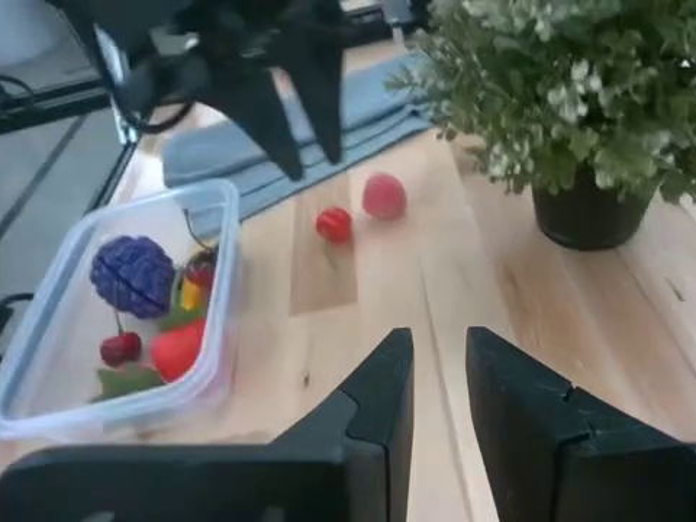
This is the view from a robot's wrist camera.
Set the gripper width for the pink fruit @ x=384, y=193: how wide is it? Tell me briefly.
I'd put it at 3.0 cm.
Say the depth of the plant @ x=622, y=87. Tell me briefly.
I'd estimate 16.8 cm.
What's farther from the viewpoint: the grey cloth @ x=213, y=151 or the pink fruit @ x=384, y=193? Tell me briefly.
The grey cloth is the more distant one.
